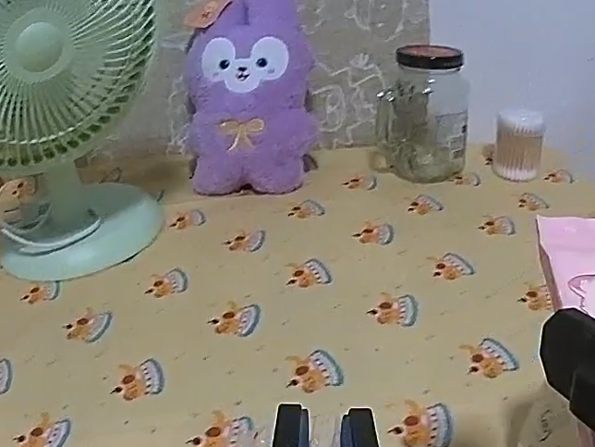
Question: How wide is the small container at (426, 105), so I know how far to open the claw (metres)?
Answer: 0.097

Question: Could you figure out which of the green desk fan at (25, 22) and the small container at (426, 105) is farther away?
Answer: small container

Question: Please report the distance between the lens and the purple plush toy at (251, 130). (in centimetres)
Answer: 55.6

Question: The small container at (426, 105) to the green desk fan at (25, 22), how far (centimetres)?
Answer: 39.1

